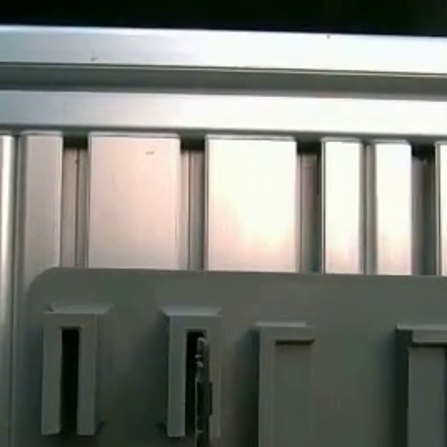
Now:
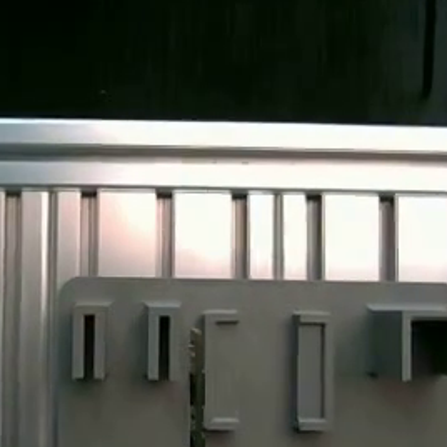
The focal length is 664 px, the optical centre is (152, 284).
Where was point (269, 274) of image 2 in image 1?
[354, 266]
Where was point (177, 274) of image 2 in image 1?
[212, 265]
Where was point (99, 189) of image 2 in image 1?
[91, 133]
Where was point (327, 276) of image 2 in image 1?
[445, 270]
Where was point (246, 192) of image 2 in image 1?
[318, 140]
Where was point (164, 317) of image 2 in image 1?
[194, 333]
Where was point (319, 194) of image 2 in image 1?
[431, 143]
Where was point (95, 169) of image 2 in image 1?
[87, 102]
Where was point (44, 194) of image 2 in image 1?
[5, 140]
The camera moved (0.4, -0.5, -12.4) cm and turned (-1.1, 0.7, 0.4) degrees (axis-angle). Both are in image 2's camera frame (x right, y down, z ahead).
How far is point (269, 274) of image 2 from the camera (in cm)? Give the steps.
Same point in image 1: (354, 266)
Lens distortion: small
With the camera's turn undone = (354, 266) rotated by (1.1, -0.7, -0.4) degrees = (345, 252)
Disparity in x = 345 - 269 = 76 px
Pixels from centre = 345 - 152 = 193 px
Depth = (focal length * move right - pixels from centre * move ahead) / disparity = (664 * 0.4 - 193 * (-12.4)) / 76 = (265.6 - (-2393.2)) / 76 = 2658.8 / 76 = 35.0 cm
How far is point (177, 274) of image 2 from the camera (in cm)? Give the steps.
Same point in image 1: (212, 265)
Lens distortion: small
With the camera's turn undone = (212, 265) rotated by (1.1, -0.7, -0.4) degrees = (204, 252)
Disparity in x = 204 - 177 = 27 px
Pixels from centre = 204 - 152 = 52 px
Depth = (focal length * move right - pixels from centre * move ahead) / disparity = (664 * 0.4 - 52 * (-12.4)) / 27 = (265.6 - (-644.8)) / 27 = 910.4 / 27 = 33.7 cm
